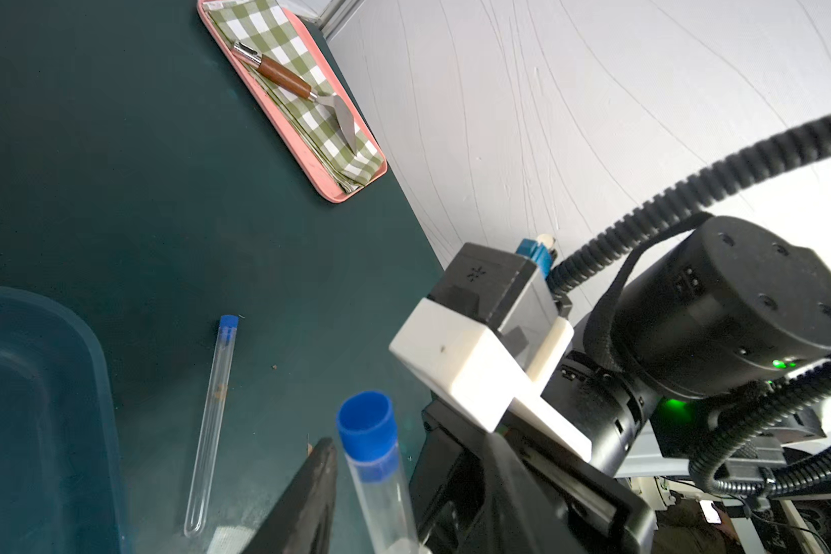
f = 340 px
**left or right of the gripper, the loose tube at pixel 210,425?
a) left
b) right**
a) left

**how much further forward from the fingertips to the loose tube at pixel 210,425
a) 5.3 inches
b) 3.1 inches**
a) 5.3 inches

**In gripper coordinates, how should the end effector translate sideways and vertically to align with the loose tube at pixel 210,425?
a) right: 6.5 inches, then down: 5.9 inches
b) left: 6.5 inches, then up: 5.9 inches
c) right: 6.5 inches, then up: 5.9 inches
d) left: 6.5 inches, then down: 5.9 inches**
d) left: 6.5 inches, then down: 5.9 inches

